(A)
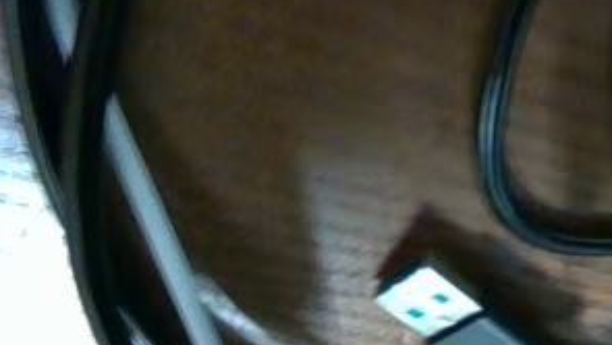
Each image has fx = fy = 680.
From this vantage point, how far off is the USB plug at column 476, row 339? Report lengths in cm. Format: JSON {"estimate_cm": 11.1}
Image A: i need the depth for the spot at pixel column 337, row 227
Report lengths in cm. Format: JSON {"estimate_cm": 10.3}
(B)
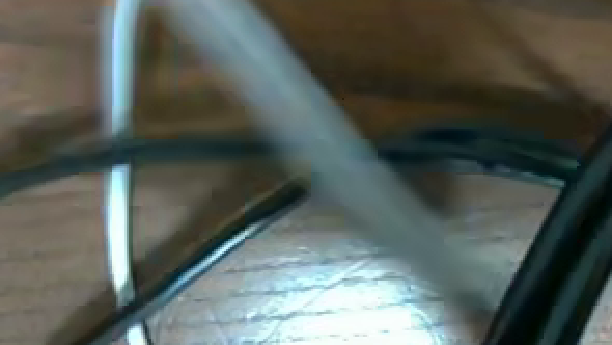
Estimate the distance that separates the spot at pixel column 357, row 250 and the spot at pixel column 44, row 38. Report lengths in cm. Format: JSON {"estimate_cm": 6.2}
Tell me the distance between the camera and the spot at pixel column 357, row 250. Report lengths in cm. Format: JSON {"estimate_cm": 12.4}
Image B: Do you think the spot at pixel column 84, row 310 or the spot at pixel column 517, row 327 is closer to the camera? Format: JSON {"estimate": "spot at pixel column 517, row 327"}
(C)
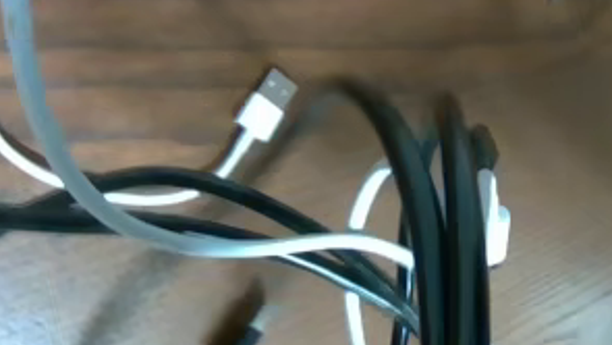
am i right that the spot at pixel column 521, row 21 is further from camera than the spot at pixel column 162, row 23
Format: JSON {"estimate": true}
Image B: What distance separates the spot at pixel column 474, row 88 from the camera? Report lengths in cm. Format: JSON {"estimate_cm": 11.5}
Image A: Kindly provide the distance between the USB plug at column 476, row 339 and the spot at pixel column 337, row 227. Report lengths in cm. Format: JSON {"estimate_cm": 3.2}
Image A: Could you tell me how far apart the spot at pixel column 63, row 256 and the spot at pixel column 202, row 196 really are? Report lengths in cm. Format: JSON {"estimate_cm": 2.0}
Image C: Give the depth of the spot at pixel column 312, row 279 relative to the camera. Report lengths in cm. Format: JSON {"estimate_cm": 29.8}
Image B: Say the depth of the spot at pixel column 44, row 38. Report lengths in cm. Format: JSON {"estimate_cm": 12.1}
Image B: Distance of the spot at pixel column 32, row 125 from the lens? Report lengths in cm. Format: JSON {"estimate_cm": 12.5}
